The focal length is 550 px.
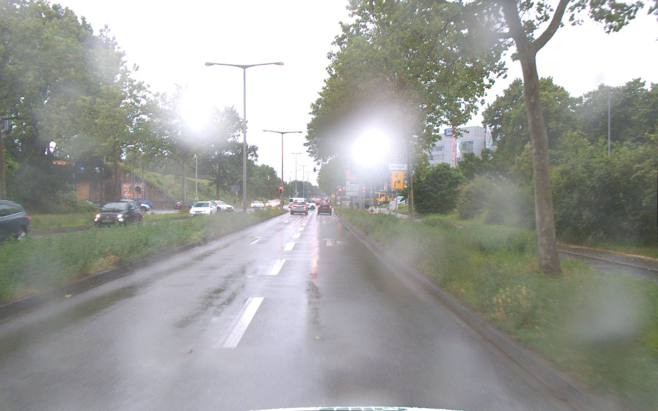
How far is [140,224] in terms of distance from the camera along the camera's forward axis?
16.4 meters

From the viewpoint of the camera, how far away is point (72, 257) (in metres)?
9.52

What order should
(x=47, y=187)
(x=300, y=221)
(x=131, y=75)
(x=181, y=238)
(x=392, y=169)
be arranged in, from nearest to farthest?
(x=181, y=238) < (x=392, y=169) < (x=131, y=75) < (x=47, y=187) < (x=300, y=221)

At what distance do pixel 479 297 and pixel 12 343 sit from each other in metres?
6.64

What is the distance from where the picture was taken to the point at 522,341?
5.85m

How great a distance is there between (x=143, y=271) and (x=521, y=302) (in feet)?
29.6

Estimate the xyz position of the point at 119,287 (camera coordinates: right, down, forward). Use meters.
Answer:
(-3.84, 1.45, 9.85)

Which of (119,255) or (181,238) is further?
(181,238)

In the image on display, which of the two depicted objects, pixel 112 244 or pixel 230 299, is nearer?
pixel 230 299

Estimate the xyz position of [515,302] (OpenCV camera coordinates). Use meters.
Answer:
(2.03, 1.07, 6.20)

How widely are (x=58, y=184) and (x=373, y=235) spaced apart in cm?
3656

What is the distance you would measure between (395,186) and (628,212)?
865 cm

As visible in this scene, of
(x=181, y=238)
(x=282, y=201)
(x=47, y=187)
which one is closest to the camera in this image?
(x=181, y=238)

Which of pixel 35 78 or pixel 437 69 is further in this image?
pixel 35 78

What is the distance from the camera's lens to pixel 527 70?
32.9 feet

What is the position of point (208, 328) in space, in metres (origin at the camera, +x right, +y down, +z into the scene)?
(-1.52, 1.46, 6.70)

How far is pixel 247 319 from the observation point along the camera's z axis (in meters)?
7.22

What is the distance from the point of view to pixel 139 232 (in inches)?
562

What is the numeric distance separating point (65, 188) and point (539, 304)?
167 ft

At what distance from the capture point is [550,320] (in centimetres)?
540

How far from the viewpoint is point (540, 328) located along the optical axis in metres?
5.73

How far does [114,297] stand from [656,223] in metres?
17.9

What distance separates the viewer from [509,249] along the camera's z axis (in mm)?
13640
